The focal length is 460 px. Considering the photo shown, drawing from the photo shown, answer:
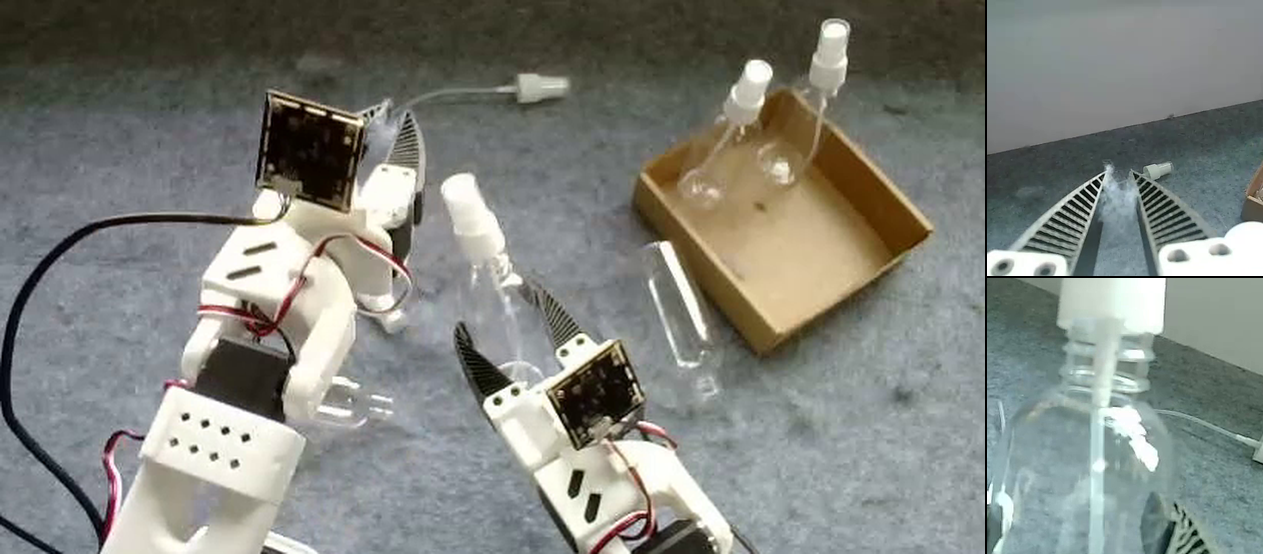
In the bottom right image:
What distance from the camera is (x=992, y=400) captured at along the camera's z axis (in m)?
0.354

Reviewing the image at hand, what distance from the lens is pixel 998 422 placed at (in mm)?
332

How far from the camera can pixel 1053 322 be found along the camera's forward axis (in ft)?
1.612

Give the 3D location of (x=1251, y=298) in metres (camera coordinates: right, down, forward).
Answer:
(0.118, -0.110, 0.453)

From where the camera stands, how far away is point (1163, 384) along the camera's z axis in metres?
0.425

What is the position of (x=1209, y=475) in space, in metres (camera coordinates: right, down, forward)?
(0.059, 0.042, 0.332)

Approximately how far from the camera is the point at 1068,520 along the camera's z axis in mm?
98

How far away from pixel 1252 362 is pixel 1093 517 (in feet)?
1.342

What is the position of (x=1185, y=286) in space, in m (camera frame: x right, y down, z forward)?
(0.060, -0.131, 0.478)

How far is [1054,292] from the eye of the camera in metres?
0.558

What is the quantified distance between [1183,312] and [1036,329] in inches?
6.07

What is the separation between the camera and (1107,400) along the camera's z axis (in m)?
0.096

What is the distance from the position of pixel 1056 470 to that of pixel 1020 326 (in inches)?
15.77

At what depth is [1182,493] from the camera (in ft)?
1.019

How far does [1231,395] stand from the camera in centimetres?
43.2

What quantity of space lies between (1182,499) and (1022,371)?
18.5 centimetres

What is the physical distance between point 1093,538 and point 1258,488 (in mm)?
253
